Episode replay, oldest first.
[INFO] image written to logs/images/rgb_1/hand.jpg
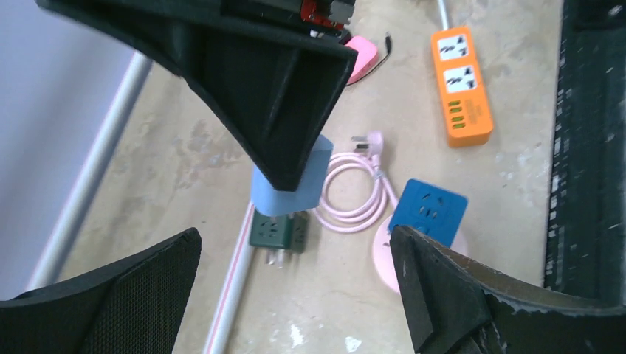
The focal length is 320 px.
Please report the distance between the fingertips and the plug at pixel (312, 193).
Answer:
approx. 4.0 cm
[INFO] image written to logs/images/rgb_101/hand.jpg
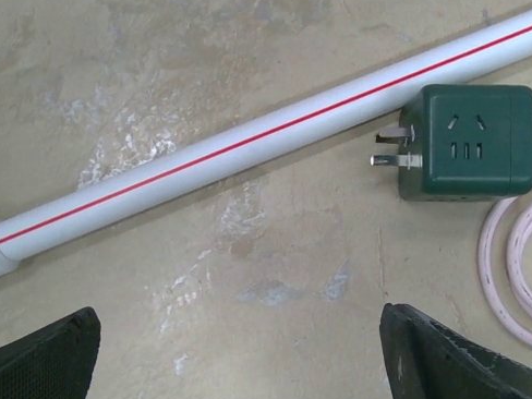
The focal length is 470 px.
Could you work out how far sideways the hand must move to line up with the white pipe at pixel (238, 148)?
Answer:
left 1.1 cm
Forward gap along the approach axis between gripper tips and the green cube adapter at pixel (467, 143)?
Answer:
approx. 10.8 cm
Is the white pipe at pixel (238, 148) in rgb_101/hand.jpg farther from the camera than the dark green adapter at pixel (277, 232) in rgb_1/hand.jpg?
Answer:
no
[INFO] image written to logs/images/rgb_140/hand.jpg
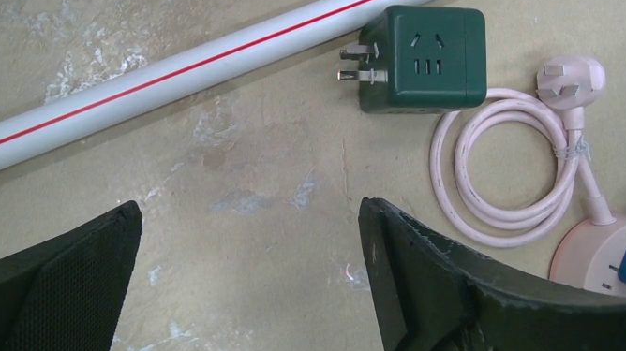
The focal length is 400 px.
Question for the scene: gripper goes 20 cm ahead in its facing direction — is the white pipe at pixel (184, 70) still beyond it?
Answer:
no
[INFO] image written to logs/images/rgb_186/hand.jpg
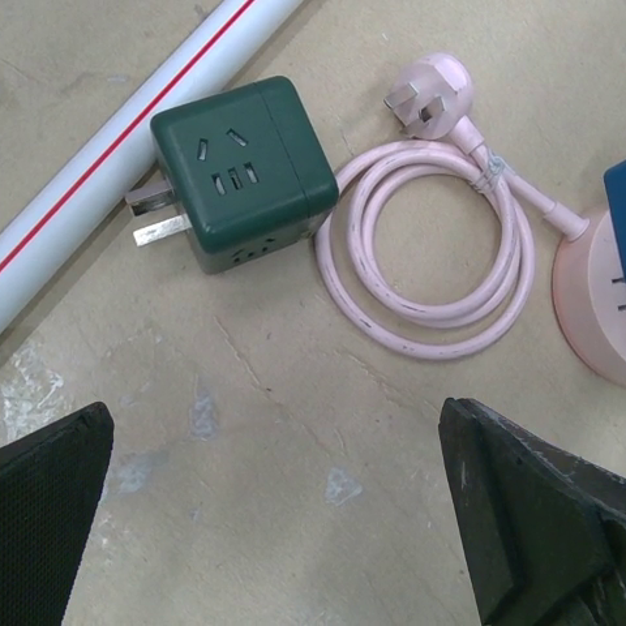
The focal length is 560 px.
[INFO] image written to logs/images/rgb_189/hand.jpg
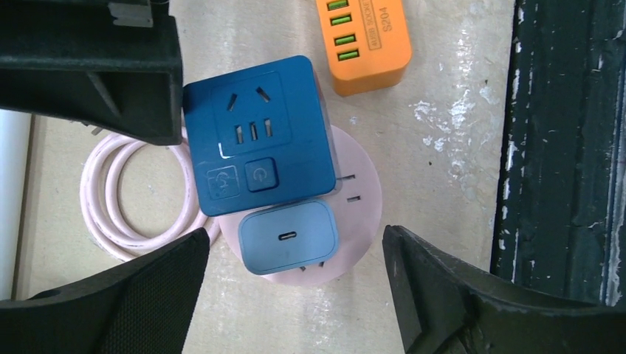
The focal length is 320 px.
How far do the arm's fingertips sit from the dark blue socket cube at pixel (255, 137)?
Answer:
approx. 4.9 cm
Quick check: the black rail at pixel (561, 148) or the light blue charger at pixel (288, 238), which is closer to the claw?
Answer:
the light blue charger
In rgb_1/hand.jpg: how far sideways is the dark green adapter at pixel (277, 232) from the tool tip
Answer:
left 4.0 cm
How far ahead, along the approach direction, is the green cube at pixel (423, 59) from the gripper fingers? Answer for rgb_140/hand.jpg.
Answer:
approx. 9.5 cm
